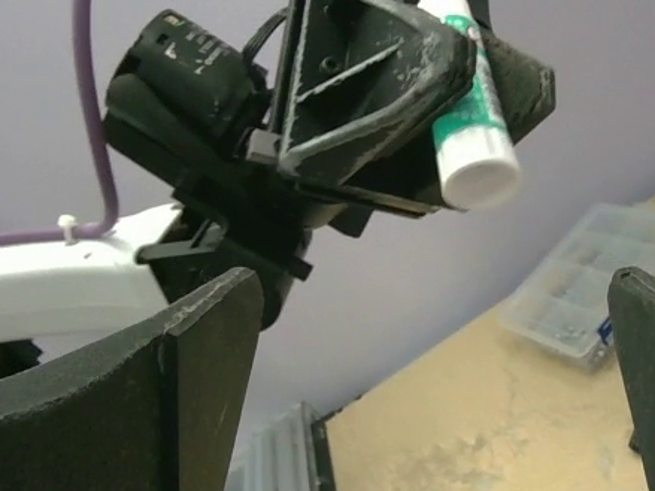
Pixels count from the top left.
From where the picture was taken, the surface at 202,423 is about 12.0 cm away.
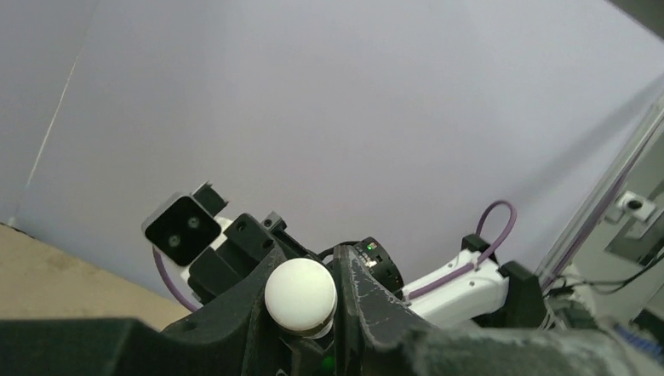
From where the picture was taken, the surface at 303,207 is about 75.4 cm away.
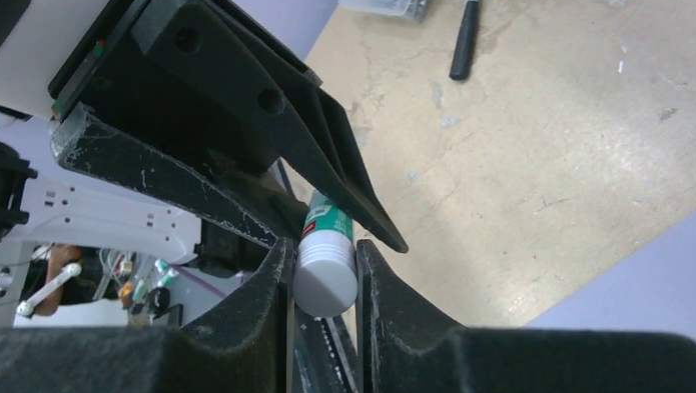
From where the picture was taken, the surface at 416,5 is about 49.8 cm away.
